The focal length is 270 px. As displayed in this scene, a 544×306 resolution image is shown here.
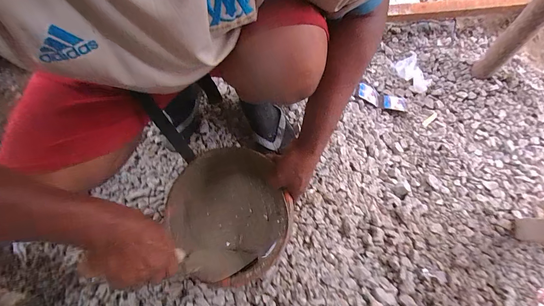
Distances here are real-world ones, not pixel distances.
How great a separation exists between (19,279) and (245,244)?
117.2cm

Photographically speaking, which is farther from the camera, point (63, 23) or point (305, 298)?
point (305, 298)

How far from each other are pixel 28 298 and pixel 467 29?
2.06 m

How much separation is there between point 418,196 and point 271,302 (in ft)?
1.87

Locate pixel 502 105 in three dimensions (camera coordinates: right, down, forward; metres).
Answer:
(0.847, -0.173, 1.001)

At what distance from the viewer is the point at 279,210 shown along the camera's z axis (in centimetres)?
55.7

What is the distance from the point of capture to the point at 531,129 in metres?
0.98

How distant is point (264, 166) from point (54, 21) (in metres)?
0.42

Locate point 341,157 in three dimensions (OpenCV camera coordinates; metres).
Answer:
(0.202, 0.012, 0.794)

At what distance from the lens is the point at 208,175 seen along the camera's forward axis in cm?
59.9

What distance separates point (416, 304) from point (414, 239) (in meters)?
0.17

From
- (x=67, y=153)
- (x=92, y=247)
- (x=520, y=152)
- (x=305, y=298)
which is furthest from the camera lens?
(x=520, y=152)

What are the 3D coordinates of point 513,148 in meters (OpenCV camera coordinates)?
(0.843, -0.017, 0.950)

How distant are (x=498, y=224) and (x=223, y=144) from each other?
87.9cm

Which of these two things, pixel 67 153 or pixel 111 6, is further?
pixel 67 153

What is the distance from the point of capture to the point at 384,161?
88.9cm

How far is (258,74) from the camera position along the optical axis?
0.38m

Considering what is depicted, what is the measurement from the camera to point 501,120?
38.99 inches

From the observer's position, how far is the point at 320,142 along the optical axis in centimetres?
42.8

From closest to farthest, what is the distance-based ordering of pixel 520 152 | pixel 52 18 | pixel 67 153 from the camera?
pixel 52 18 < pixel 67 153 < pixel 520 152

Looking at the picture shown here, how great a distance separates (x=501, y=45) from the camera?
0.87m

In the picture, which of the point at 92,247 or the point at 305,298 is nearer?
the point at 92,247

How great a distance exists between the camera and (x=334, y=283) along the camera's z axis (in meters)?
0.64
